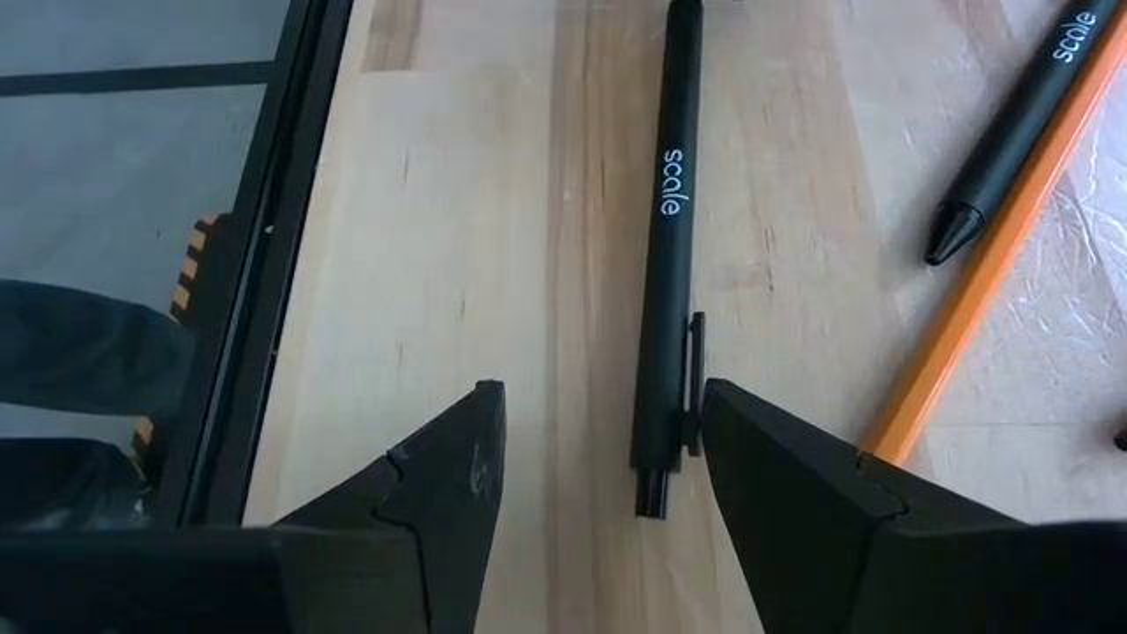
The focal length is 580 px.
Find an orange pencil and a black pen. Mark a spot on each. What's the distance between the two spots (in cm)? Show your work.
Orange pencil: pixel (921, 384), depth ≈ 11.5 cm
Black pen: pixel (976, 194), depth ≈ 12.6 cm
Gap in the image plane ≈ 4.5 cm
Depth gap = 12.6 - 11.5 = 1.1 cm
Distance = √(gap in the image plane² + depth gap²) = √(4.5² + 1.1²) = 4.6 cm
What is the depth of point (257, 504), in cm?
12.0
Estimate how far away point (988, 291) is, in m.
0.12
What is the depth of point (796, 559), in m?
0.07
